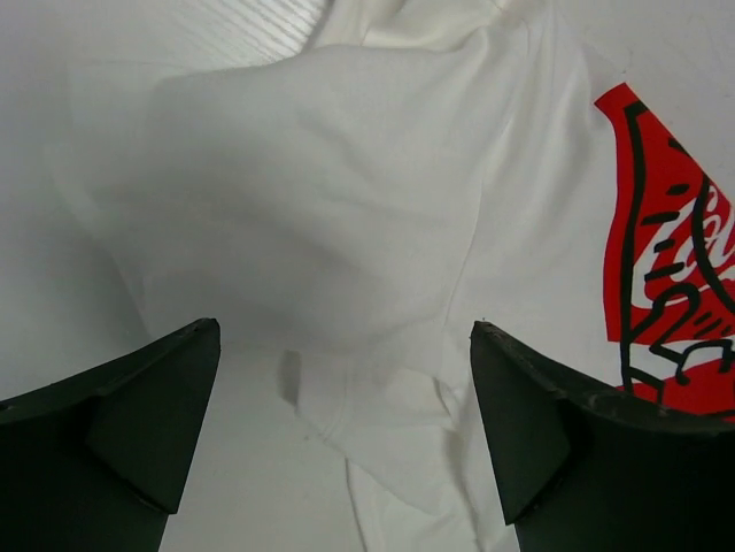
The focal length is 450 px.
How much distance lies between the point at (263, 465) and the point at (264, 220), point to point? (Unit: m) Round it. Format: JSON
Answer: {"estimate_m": 0.15}
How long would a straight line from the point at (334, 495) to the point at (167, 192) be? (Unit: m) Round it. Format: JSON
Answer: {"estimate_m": 0.21}
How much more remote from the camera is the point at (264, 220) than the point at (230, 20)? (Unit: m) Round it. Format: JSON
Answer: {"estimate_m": 0.03}
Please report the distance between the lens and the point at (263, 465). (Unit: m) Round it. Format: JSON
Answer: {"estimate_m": 0.27}
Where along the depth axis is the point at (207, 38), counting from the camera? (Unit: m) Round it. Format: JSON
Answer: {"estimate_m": 0.18}
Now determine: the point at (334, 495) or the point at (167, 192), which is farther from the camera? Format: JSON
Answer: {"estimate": "point at (334, 495)"}
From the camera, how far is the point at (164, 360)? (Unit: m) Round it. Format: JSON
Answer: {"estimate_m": 0.11}
